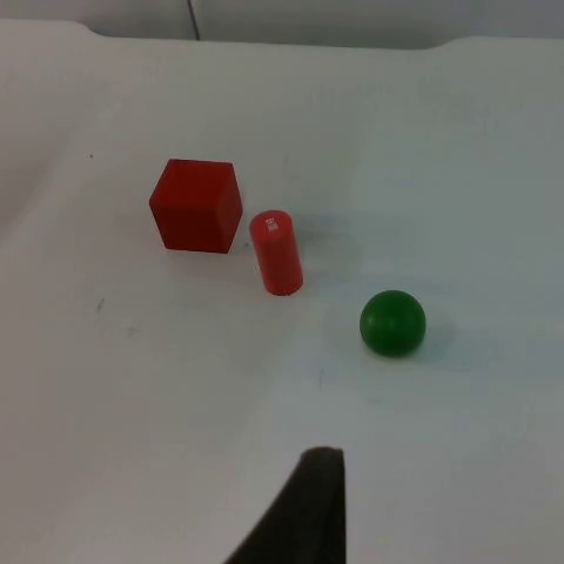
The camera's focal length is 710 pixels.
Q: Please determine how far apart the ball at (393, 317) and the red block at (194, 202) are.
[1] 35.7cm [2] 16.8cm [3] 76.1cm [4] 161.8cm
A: [2]
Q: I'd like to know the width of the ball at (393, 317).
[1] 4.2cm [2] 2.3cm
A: [1]
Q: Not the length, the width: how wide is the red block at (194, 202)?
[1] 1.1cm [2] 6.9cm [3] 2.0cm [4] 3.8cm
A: [2]
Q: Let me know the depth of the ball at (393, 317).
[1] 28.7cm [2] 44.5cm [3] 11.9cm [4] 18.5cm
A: [2]
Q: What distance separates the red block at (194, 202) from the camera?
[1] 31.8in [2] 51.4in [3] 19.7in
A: [3]
